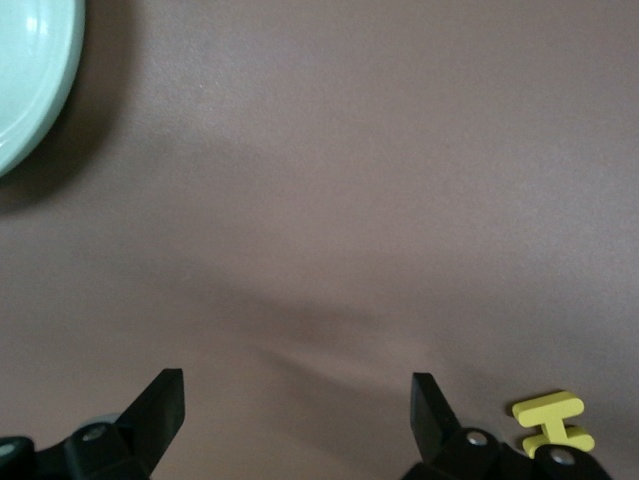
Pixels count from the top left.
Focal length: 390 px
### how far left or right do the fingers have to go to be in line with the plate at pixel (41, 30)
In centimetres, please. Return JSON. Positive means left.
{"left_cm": 12.4}

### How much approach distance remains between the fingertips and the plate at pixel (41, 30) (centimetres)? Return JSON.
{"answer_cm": 3.4}

